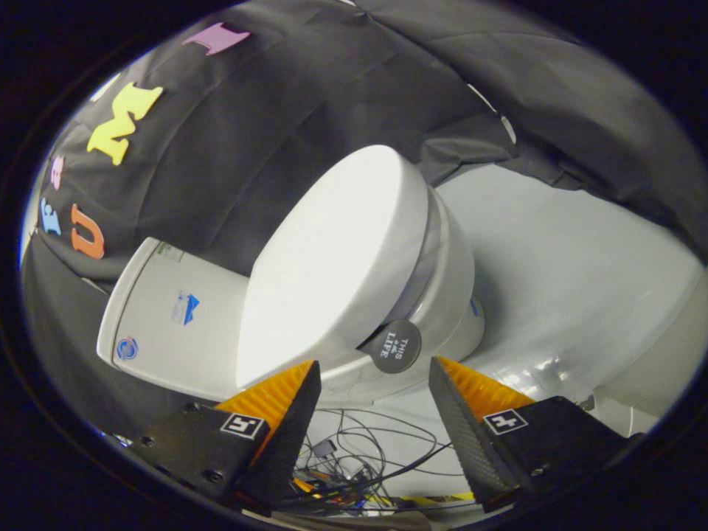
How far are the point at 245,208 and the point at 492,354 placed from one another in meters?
1.07

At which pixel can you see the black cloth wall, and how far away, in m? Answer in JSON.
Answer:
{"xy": [266, 110], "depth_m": 0.639}

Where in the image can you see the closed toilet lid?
[332, 265]

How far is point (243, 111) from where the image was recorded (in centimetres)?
60.7

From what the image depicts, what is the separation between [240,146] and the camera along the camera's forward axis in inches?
28.46

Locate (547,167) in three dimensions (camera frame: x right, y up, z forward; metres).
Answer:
(0.605, 0.372, 0.497)

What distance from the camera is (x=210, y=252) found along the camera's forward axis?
1.05 meters

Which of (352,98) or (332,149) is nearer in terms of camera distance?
(352,98)

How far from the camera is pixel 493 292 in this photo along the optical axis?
51.3 centimetres

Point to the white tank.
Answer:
(174, 317)

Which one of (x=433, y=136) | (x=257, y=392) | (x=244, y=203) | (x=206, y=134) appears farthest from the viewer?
(x=244, y=203)

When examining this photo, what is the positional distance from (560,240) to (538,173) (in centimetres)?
30.1

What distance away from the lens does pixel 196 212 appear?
861 millimetres

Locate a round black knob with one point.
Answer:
[394, 346]

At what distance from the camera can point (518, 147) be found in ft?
1.98

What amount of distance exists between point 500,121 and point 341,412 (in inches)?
49.98

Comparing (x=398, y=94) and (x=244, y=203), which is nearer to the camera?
(x=398, y=94)

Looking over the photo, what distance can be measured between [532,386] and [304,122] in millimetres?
1146

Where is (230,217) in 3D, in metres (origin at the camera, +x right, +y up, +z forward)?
(-0.562, 0.249, 0.949)

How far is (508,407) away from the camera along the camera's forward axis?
2.68 inches

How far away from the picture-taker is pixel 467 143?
72.0 cm
